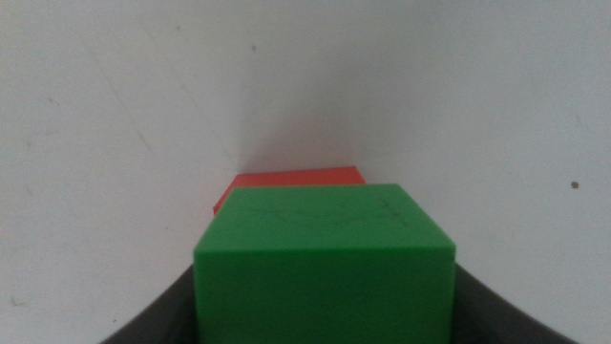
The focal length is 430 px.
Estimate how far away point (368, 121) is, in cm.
18.2
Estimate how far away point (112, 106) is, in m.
0.175
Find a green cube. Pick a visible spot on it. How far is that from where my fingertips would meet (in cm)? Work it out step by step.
Where the fingertips would meet: at (319, 284), depth ≈ 11.9 cm
Green cube: at (326, 264), depth ≈ 9.0 cm
Forward = object depth - fingertip depth = 9.0 - 11.9 = -2.9 cm
Right of the fingertips ≈ 0.0 cm
Down from the fingertips ≈ -1.2 cm
Total distance = sqrt(forward^2 + right^2 + down^2) = sqrt((-2.9)^2 + 0.0^2 + (-1.2)^2) = 3.1 cm
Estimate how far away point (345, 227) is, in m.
0.104
